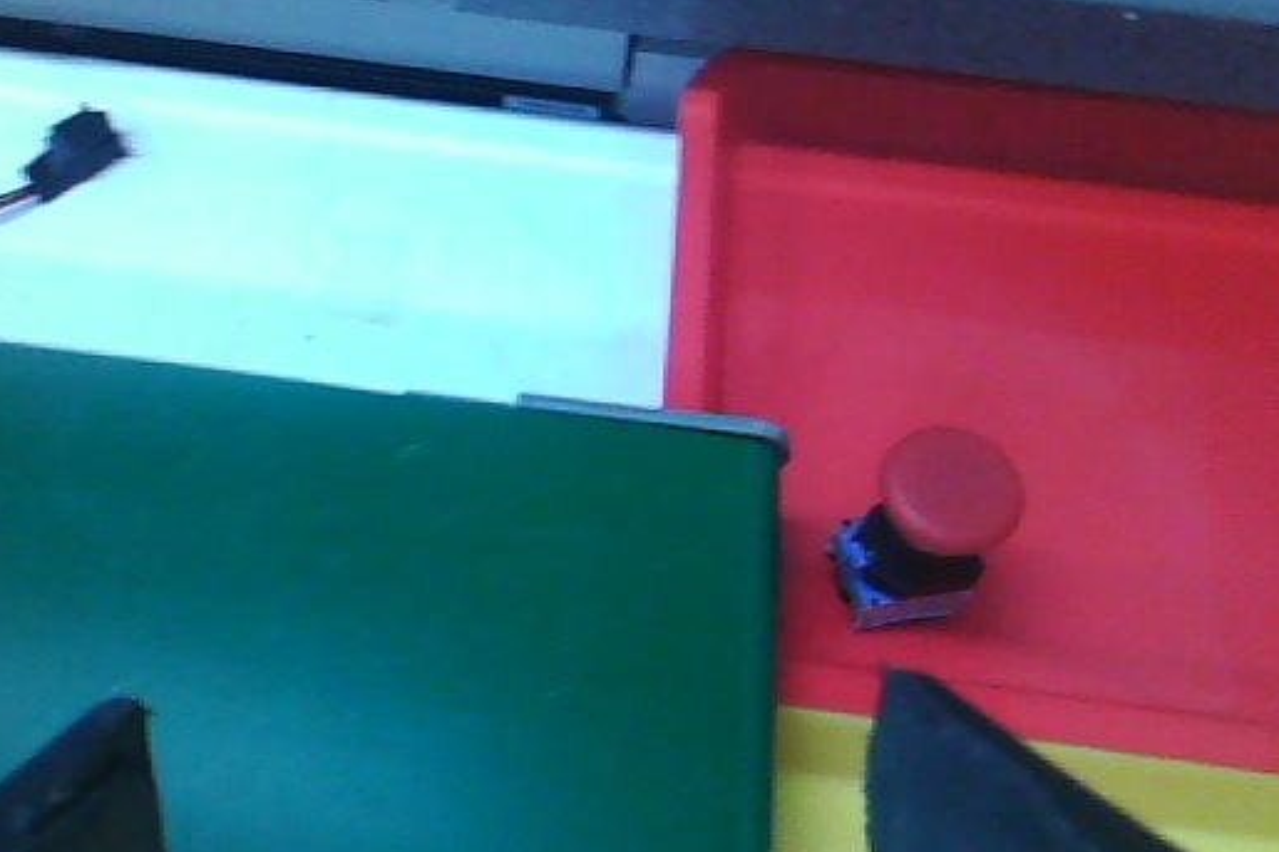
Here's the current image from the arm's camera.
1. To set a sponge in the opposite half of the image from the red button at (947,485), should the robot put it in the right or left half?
left
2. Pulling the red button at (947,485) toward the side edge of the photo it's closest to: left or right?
right
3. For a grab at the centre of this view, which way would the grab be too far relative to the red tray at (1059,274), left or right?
left
